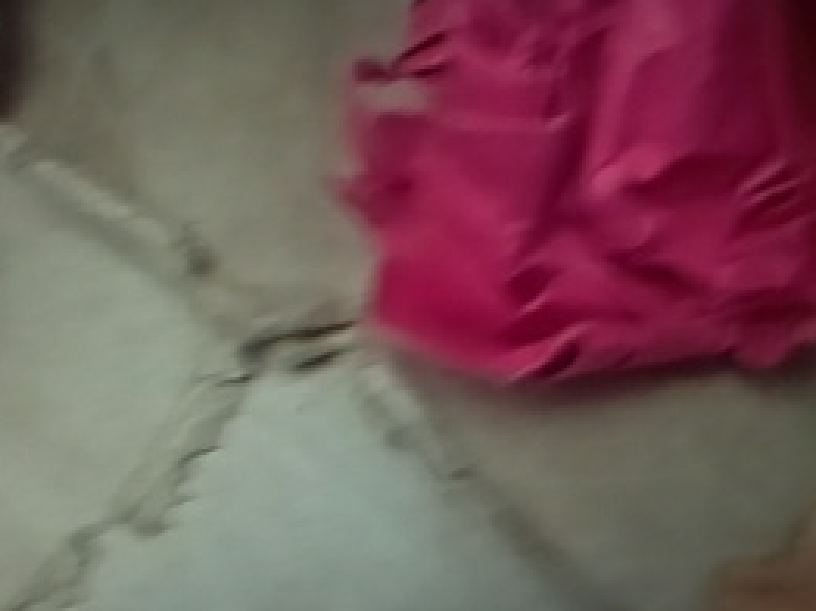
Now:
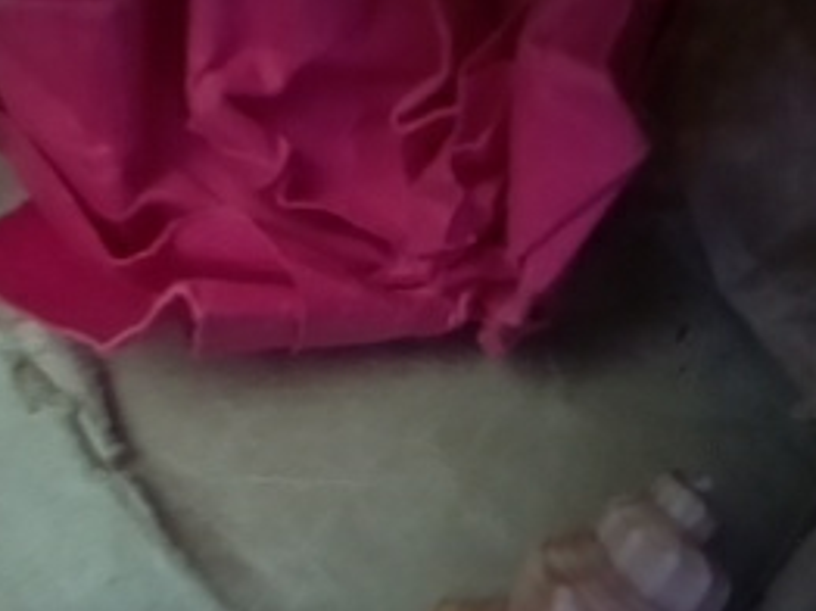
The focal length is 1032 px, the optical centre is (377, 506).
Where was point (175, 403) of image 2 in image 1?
[486, 422]
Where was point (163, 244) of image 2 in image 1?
[547, 296]
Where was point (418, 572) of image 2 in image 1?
[692, 545]
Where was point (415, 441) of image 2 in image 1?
[681, 439]
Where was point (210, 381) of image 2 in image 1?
[511, 401]
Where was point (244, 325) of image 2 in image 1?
[591, 351]
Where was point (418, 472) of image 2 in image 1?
[685, 464]
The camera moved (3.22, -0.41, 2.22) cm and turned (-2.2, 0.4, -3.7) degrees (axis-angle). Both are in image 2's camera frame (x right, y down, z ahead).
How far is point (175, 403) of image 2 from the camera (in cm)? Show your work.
In image 1: (486, 422)
Lens distortion: small
With the camera's turn undone = (486, 422) rotated by (2.2, -0.4, 3.7) degrees = (486, 389)
Shift in x = 486 - 175 = 311 px
Pixels from centre = 486 - 377 = 109 px
Depth = (focal length * move right - pixels from centre * move ahead) / shift = (1032 * 3.22 - 109 * 2.22) / 311 = (3323.04 - 241.98) / 311 = 3081.06 / 311 = 9.9 cm
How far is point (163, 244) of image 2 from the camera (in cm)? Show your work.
In image 1: (547, 296)
Lens distortion: small
With the camera's turn undone = (547, 296) rotated by (2.2, -0.4, 3.7) degrees = (556, 266)
Shift in x = 556 - 163 = 393 px
Pixels from centre = 556 - 377 = 179 px
Depth = (focal length * move right - pixels from centre * move ahead) / shift = (1032 * 3.22 - 179 * 2.22) / 393 = (3323.04 - 397.38) / 393 = 2925.66 / 393 = 7.4 cm
